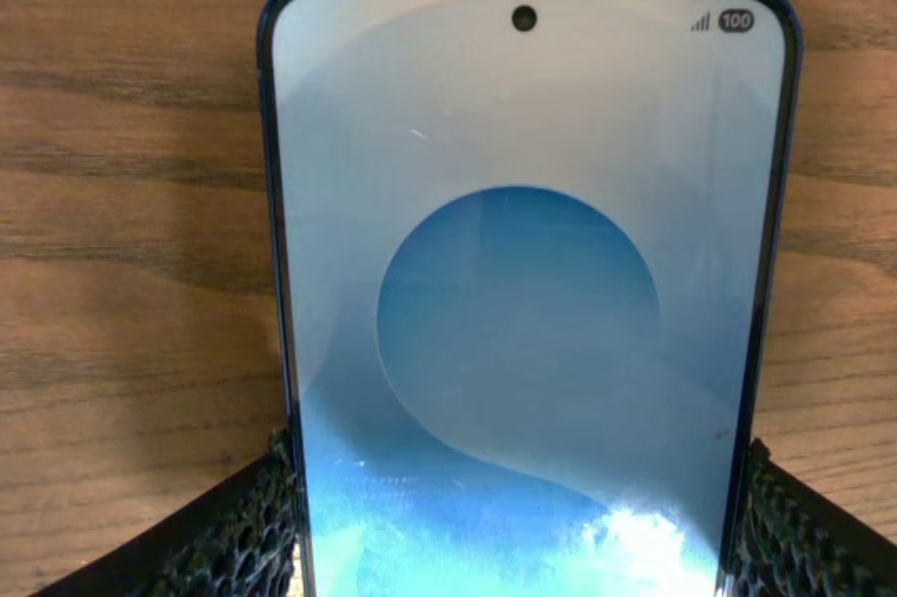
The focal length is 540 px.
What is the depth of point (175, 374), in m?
0.090
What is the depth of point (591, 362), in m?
0.086
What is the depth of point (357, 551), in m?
0.090
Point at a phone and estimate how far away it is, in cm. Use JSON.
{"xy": [527, 144], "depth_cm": 7.7}
